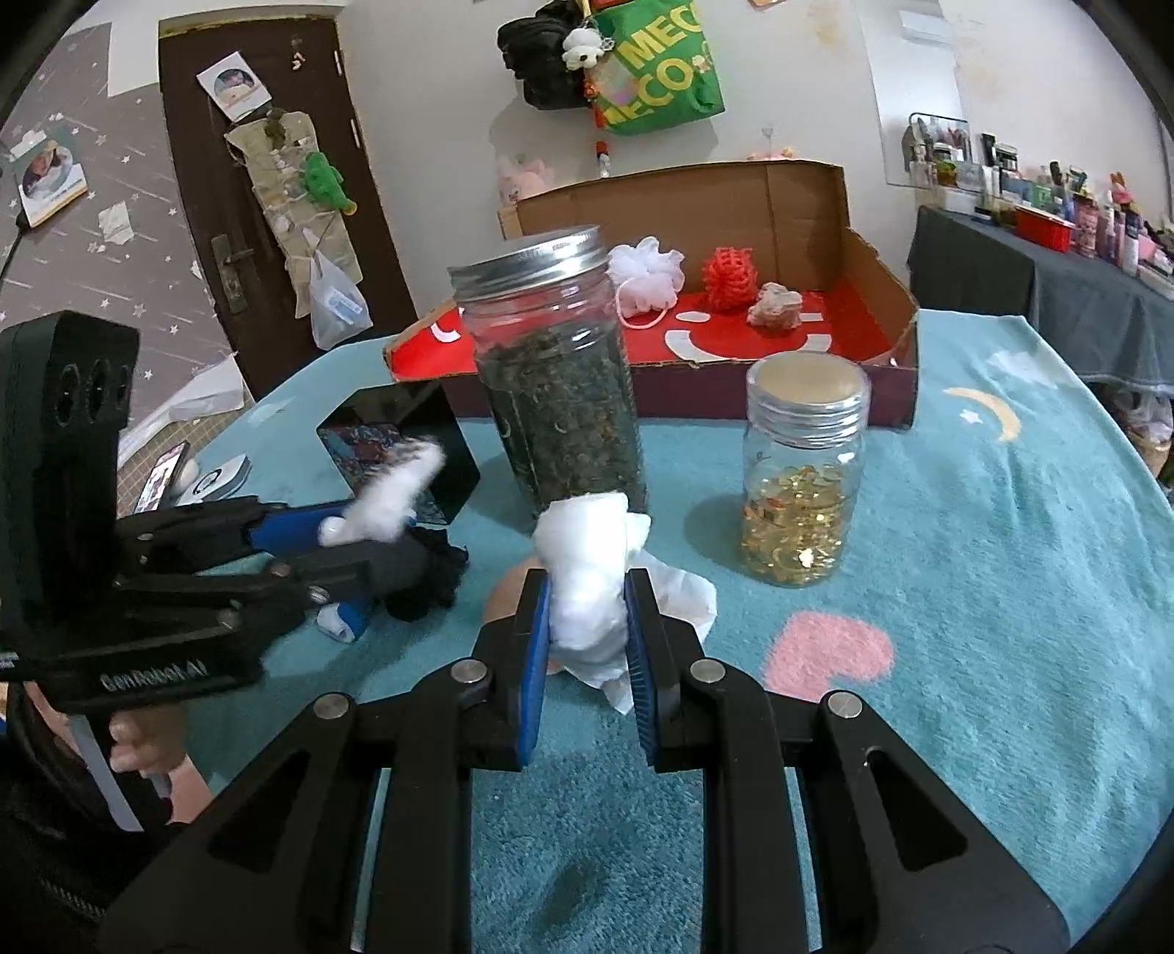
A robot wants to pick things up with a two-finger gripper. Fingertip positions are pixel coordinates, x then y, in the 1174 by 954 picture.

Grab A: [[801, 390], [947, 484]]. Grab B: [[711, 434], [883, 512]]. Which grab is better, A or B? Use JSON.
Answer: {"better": "B", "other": "slips"}

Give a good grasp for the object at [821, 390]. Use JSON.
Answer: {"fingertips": [[716, 446], [892, 465]]}

